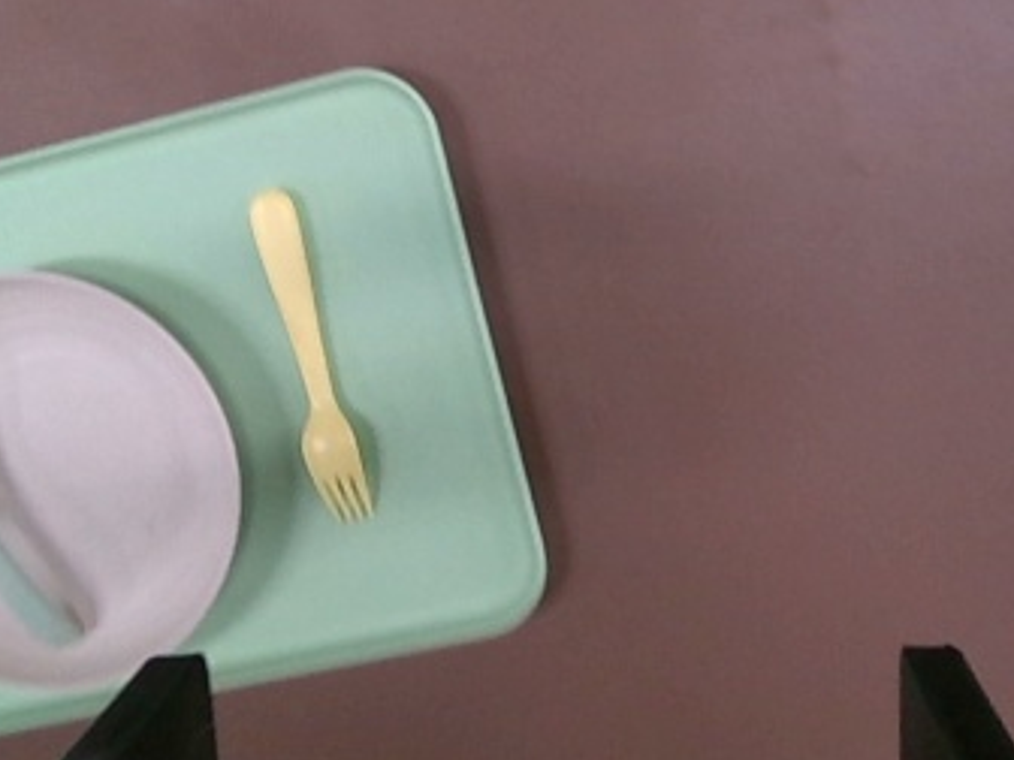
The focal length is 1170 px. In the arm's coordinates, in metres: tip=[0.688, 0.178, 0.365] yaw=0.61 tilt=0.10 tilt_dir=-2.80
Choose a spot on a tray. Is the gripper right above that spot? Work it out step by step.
Tray: at (448, 417)
Where the gripper would land: (681, 299)
Gap right in the image ≈ -0.107 m
Gap up in the image ≈ -0.056 m
Image right, in the arm's axes = (cos(yaw), sin(yaw)) = (cos(0.61), sin(0.61)) = (0.820, 0.573)
Image up, in the arm's axes = (-sin(yaw), cos(yaw)) = (-0.573, 0.820)
Move = gap right × image right + gap up × image up = -0.107 × (0.820, 0.573) + (-0.056) × (-0.573, 0.820) = (-0.056, -0.107) m
Goal = tip + move = (0.688, 0.178) + (-0.056, -0.107) = (0.632, 0.071) m
Length of the move = √((-0.056)² + (-0.107)²) = 0.121 m
Lined up (within 0.02 m)? 0.121 ≥ 0.02, so no
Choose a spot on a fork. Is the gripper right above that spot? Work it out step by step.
Fork: at (309, 357)
Where the gripper would land: (681, 299)
Gap right in the image ≈ -0.171 m
Gap up in the image ≈ -0.027 m
Image right, in the arm's axes = (cos(yaw), sin(yaw)) = (cos(0.61), sin(0.61)) = (0.820, 0.573)
Image up, in the arm's axes = (-sin(yaw), cos(yaw)) = (-0.573, 0.820)
Move = gap right × image right + gap up × image up = -0.171 × (0.820, 0.573) + (-0.027) × (-0.573, 0.820) = (-0.125, -0.120) m
Goal = tip + move = (0.688, 0.178) + (-0.125, -0.120) = (0.563, 0.058) m
Length of the move = √((-0.125)² + (-0.120)²) = 0.173 m
Lined up (within 0.02 m)? 0.173 ≥ 0.02, so no
